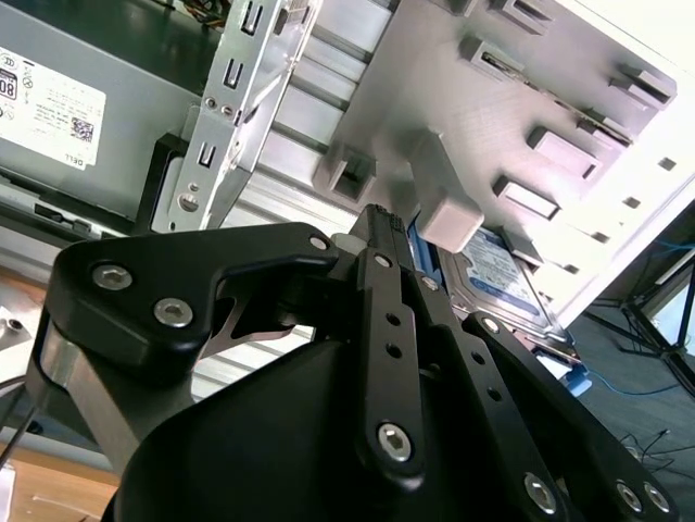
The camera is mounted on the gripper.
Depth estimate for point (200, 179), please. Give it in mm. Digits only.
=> 197
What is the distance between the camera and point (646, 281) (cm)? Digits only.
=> 134
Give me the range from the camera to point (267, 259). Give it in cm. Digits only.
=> 10
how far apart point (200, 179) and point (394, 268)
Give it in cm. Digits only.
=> 12
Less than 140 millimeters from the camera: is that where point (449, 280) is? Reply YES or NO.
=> NO
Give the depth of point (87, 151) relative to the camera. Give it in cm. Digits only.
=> 21
